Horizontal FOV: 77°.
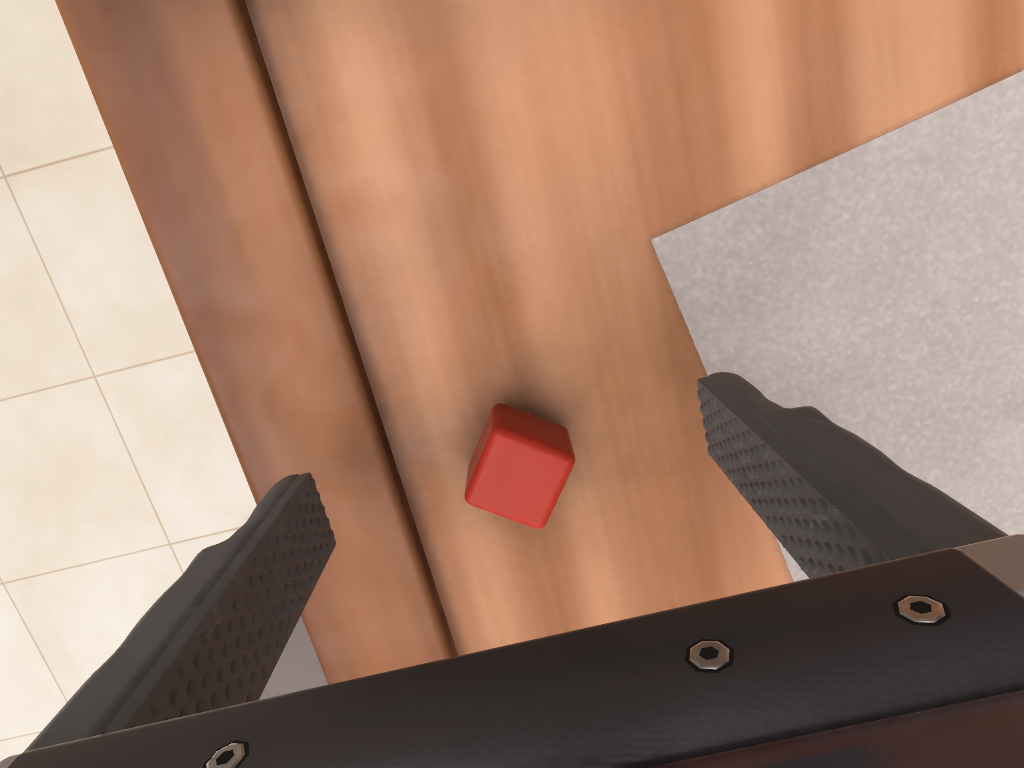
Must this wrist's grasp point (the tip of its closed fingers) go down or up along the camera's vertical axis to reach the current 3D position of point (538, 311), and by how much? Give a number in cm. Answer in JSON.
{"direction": "up", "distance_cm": 4.6}

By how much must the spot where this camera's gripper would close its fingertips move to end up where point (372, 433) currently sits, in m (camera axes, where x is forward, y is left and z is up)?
(0.031, 0.046, 0.006)

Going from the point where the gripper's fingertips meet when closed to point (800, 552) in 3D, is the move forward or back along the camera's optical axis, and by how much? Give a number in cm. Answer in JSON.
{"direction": "back", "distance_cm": 5.9}

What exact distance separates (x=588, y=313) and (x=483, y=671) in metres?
0.155

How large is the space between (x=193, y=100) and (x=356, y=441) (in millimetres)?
112

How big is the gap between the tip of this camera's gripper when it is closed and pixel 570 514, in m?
0.058

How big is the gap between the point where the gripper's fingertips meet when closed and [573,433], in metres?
0.045

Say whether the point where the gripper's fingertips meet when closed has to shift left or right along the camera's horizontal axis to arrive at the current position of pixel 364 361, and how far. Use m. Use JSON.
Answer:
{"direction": "left", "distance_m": 0.049}

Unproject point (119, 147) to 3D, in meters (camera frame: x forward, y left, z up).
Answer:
(0.189, 0.115, 0.069)

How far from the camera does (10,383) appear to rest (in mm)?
993

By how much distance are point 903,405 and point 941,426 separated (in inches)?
0.64

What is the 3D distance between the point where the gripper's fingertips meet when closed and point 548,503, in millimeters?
24

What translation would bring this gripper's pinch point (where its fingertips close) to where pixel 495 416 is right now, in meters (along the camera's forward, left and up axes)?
(0.021, 0.005, 0.012)

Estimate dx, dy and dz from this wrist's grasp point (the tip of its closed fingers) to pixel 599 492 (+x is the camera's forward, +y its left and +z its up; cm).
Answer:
(4.6, -3.2, -1.6)

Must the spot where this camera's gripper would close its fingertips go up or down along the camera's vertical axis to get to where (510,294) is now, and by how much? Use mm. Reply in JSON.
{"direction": "up", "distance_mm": 52}

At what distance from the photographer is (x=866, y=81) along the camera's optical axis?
0.193 metres

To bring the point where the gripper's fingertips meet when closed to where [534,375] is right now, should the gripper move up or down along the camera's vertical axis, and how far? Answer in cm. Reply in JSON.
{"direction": "up", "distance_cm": 2.6}

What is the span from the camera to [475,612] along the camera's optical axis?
24.4cm

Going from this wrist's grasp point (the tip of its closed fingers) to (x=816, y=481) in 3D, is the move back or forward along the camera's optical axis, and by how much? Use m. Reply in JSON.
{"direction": "back", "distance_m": 0.073}

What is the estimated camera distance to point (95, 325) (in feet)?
3.180
